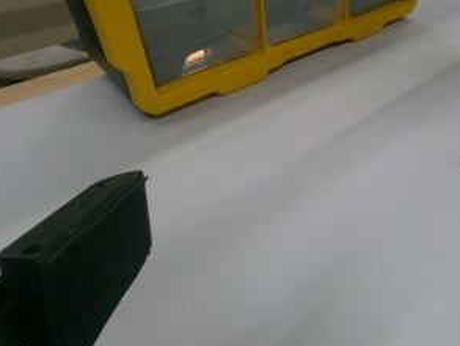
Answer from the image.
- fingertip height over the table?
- 0.088 m
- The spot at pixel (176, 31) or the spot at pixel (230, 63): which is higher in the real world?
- the spot at pixel (176, 31)
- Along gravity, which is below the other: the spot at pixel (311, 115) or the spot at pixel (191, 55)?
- the spot at pixel (311, 115)
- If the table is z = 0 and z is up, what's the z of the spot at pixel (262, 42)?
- 0.036 m
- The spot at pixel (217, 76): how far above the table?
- 0.024 m
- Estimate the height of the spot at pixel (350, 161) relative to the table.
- 0.000 m
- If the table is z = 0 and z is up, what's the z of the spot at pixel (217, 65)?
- 0.028 m
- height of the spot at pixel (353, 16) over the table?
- 0.027 m
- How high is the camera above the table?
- 0.169 m
